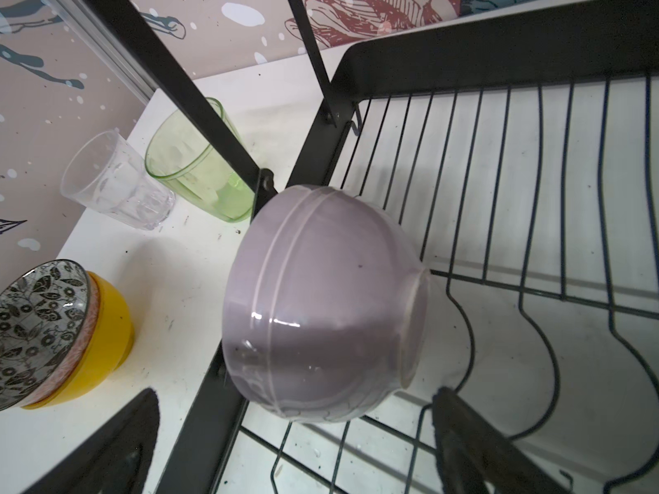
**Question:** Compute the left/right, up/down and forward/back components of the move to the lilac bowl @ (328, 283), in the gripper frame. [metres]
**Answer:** right 0.013, up 0.030, forward 0.022

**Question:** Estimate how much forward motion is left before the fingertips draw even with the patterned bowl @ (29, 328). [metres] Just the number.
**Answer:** 0.145

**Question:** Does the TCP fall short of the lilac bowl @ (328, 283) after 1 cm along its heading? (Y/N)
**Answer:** Y

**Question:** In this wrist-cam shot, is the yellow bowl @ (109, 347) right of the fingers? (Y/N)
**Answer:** N

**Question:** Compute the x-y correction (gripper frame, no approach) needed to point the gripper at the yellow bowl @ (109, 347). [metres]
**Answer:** left 0.160, down 0.097

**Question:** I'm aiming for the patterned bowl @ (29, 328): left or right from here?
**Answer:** left

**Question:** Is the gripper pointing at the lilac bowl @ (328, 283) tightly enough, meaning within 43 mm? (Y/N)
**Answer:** Y

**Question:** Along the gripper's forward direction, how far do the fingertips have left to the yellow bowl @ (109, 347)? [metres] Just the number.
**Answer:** 0.117

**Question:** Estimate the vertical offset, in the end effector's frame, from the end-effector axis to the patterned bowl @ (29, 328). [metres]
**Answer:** down 0.101

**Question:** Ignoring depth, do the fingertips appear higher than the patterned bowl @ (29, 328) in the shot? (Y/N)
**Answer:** N

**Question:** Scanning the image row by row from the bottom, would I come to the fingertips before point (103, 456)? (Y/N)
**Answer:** N

